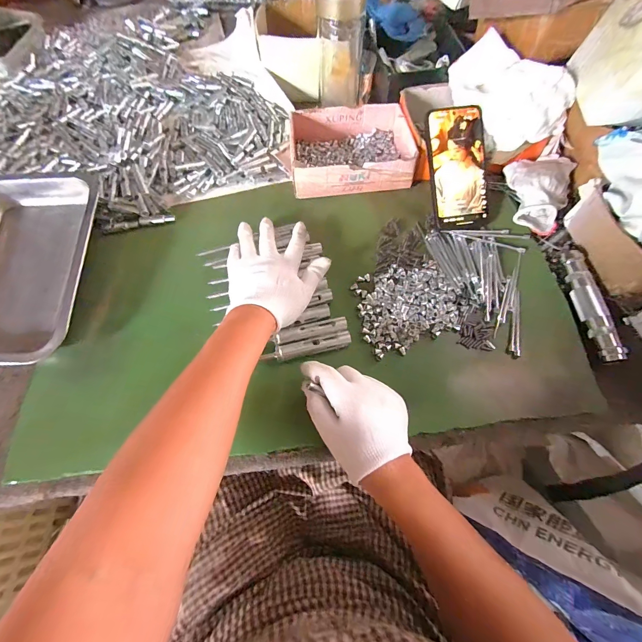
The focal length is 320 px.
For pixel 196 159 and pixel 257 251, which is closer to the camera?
pixel 257 251

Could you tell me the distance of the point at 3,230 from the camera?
1.442ft

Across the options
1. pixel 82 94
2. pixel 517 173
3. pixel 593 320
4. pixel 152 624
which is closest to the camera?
pixel 152 624

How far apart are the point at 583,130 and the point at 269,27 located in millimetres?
538

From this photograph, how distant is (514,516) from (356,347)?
1.183ft

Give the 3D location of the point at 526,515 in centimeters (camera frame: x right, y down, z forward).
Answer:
(29.7, 28.2, 46.0)

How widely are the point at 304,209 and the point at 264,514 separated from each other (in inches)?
17.26

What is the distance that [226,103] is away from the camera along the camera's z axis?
563 millimetres

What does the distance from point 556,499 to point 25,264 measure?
0.81m

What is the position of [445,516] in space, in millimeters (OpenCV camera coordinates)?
(111, 175, 284)

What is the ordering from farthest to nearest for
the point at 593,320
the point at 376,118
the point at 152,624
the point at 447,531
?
1. the point at 376,118
2. the point at 593,320
3. the point at 447,531
4. the point at 152,624

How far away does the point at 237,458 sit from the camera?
1.085 ft

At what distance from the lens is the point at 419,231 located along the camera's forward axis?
0.44 m

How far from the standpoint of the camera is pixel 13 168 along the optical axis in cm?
47.6

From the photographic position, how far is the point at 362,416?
0.909 feet

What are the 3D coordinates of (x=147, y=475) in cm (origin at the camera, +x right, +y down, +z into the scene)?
(-12.4, 11.0, 22.6)

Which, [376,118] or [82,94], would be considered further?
[82,94]

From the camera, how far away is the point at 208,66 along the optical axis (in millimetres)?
626

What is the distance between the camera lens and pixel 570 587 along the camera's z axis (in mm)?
377

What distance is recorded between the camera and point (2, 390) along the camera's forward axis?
371 mm

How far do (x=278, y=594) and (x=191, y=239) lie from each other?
0.45 m

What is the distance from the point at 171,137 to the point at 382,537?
0.68 meters
